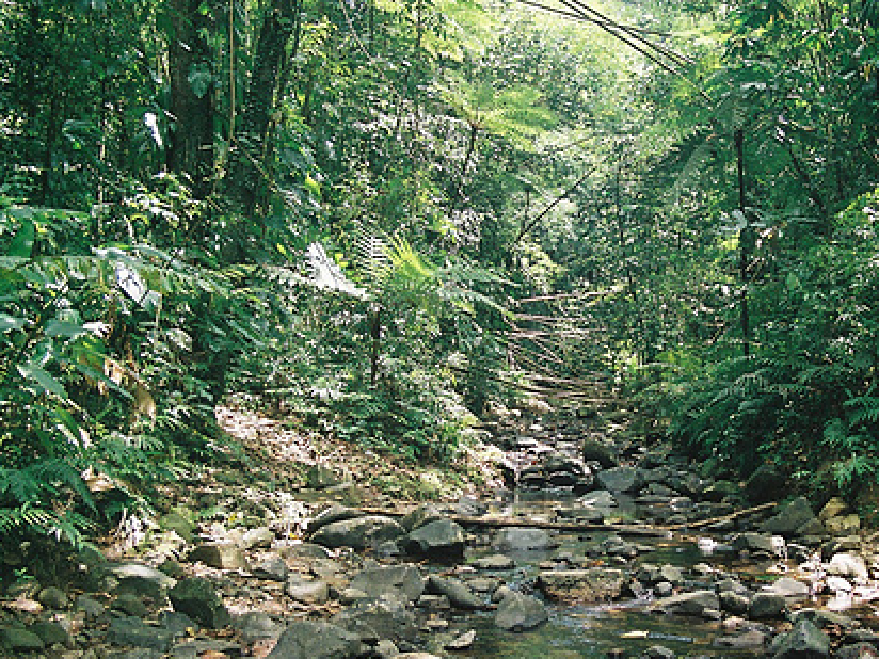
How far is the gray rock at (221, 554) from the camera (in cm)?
435.9
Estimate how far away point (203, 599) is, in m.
3.652
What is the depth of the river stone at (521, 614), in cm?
436.3
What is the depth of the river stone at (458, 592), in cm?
469.5
